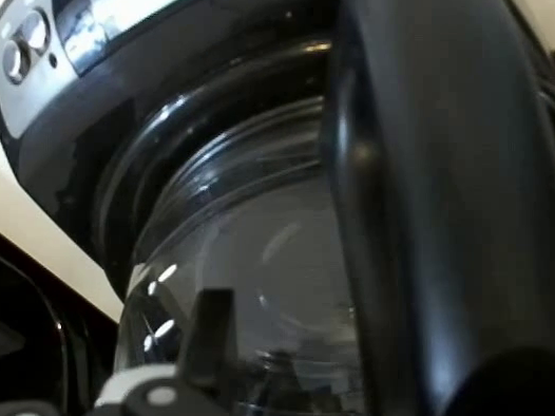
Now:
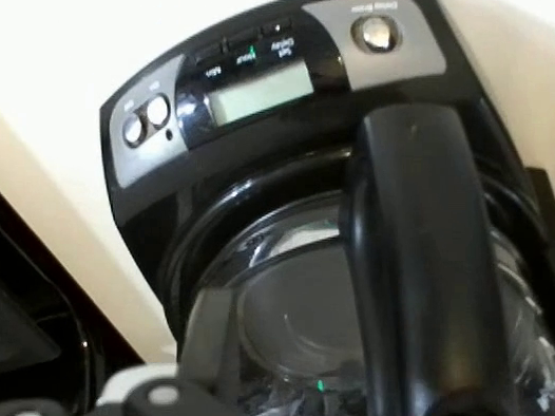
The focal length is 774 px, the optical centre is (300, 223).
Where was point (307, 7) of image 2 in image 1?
out of view
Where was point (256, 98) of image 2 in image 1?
out of view
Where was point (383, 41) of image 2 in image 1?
out of view
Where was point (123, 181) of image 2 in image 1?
[15, 128]
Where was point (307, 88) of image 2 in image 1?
out of view
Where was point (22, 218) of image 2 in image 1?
out of view
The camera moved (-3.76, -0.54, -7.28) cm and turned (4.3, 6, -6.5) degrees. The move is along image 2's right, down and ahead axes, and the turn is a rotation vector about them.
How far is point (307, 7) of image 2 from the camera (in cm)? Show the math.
In image 1: out of view, so can't triangulate
Depth ≈ 27.0 cm
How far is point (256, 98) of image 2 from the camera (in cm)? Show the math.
In image 1: out of view, so can't triangulate
Depth ≈ 26.4 cm
